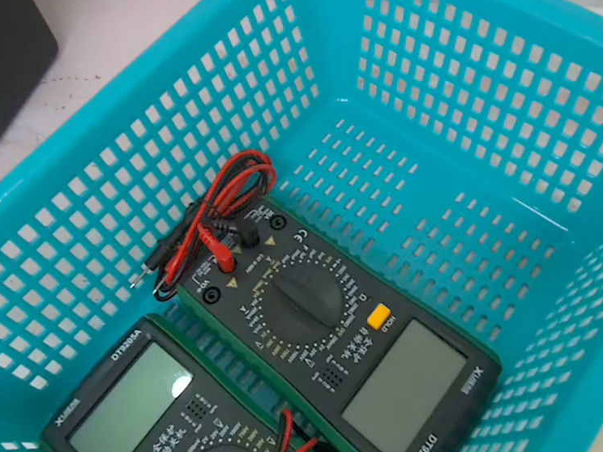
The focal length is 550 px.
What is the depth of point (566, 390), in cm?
20.0
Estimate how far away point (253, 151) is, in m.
0.347
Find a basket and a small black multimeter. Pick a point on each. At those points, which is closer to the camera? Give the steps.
Basket: at (510, 155), depth ≈ 33.1 cm
Small black multimeter: at (391, 381), depth ≈ 27.9 cm
Depths: 27.9 < 33.1
Closer: small black multimeter
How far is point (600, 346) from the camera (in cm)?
20.2
